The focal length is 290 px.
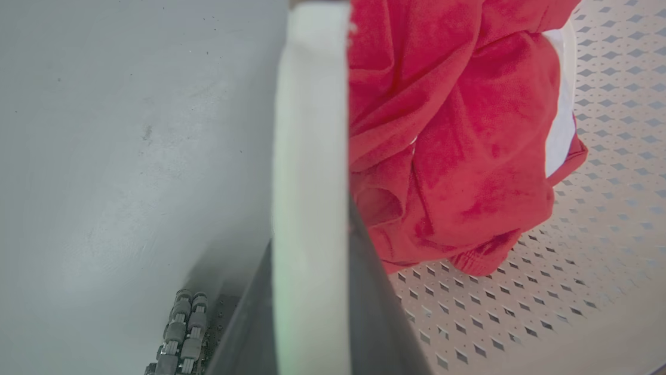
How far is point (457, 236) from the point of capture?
0.644 ft

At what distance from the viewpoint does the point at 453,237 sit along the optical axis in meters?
0.196

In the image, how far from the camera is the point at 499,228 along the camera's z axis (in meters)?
0.201

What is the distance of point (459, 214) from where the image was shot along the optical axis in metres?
0.190

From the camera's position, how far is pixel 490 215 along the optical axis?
0.194 metres

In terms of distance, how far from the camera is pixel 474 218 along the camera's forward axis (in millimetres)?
192
